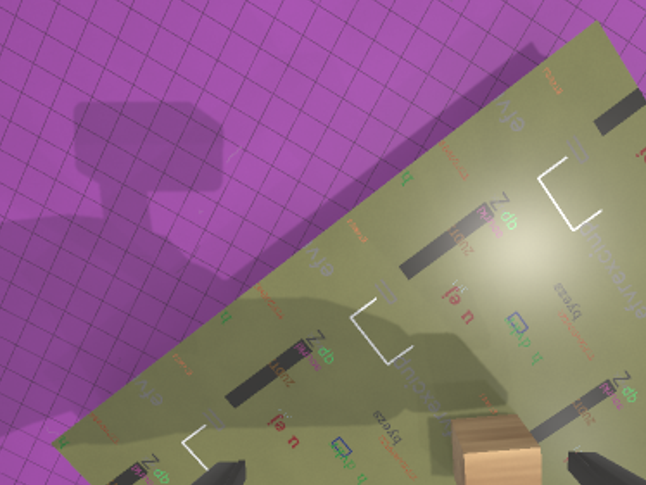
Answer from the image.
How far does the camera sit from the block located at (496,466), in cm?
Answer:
about 12.6 cm
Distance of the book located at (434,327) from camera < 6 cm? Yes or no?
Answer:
no
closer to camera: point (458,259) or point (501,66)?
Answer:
point (458,259)
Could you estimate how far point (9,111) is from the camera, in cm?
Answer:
about 19.0 cm
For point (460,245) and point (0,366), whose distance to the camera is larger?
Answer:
point (0,366)
